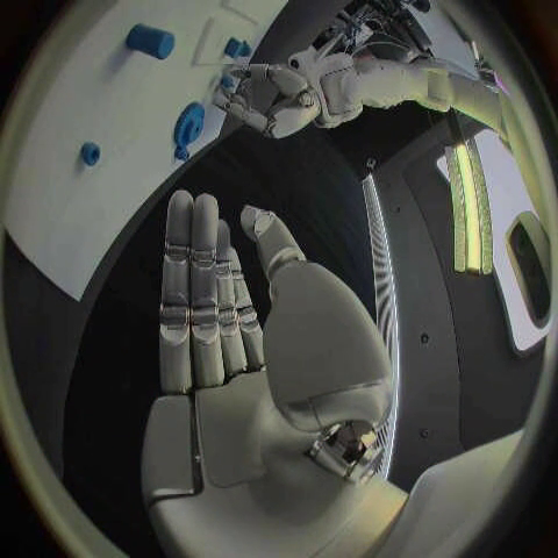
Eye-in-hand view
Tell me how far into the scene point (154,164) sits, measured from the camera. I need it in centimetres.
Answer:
Point (154,164) sits 15.6 cm from the camera.
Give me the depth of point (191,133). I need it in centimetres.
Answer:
From the look of it, point (191,133) is 17.4 cm from the camera.
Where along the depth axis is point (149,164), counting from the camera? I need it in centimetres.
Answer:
The distance from the camera to point (149,164) is 14.6 cm.
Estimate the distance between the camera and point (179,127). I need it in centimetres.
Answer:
Looking through the camera, point (179,127) is about 15.5 cm away.
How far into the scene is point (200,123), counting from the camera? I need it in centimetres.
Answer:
Seen from the camera, point (200,123) lies at a depth of 18.1 cm.
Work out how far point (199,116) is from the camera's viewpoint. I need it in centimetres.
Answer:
Point (199,116) sits 17.1 cm from the camera.
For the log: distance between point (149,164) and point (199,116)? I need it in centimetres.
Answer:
The actual distance between point (149,164) and point (199,116) is close to 9.4 cm.
